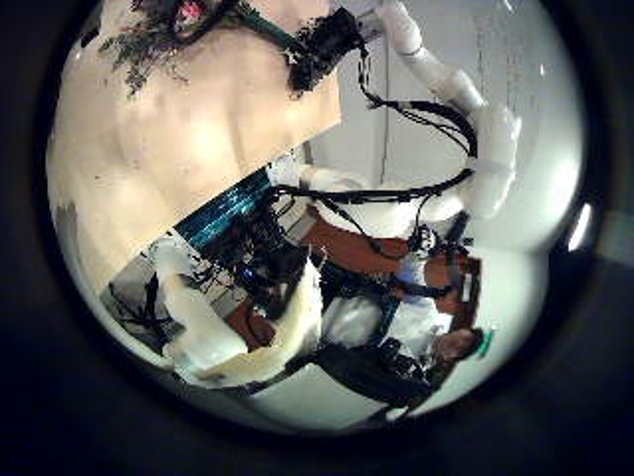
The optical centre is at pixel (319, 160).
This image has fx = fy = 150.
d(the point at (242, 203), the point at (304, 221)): 151 centimeters.
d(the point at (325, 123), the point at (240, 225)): 51 centimeters.
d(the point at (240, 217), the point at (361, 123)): 104 centimeters.
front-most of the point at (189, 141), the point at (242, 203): The point at (189, 141).
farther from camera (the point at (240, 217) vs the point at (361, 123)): The point at (361, 123).
